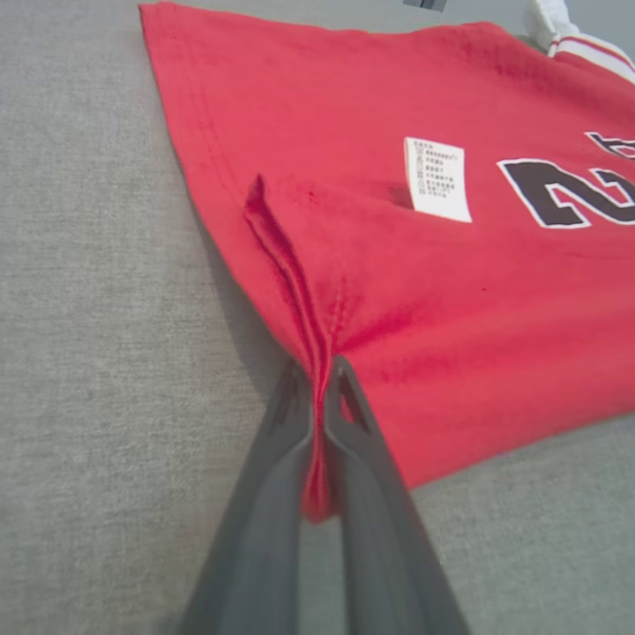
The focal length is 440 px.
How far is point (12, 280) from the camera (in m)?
0.126
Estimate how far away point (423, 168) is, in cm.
16.4
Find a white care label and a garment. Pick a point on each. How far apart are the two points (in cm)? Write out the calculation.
White care label: pixel (435, 160), depth ≈ 16.6 cm
Garment: pixel (541, 310), depth ≈ 15.5 cm
Difference across the image ≈ 6.7 cm
Depth difference = 16.6 - 15.5 = 1.1 cm
Straight-line distance = √(difference across the image² + depth difference²) = √(6.7² + 1.1²) = 6.8 cm
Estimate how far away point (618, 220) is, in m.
0.199
